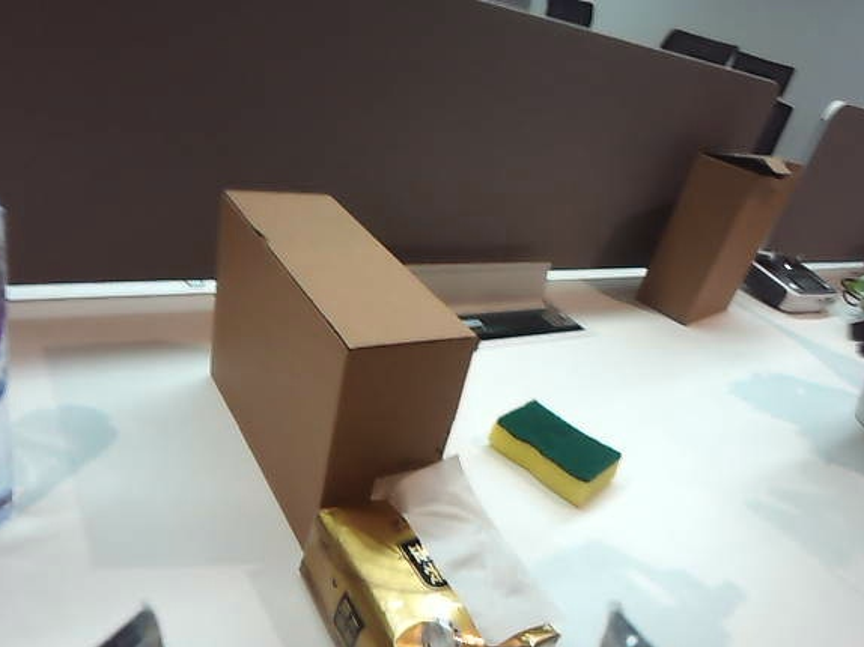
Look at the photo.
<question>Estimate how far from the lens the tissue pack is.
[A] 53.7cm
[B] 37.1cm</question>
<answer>[B]</answer>
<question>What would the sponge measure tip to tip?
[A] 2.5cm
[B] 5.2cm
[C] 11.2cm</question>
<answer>[C]</answer>
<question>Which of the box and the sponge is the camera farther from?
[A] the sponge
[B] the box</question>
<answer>[A]</answer>
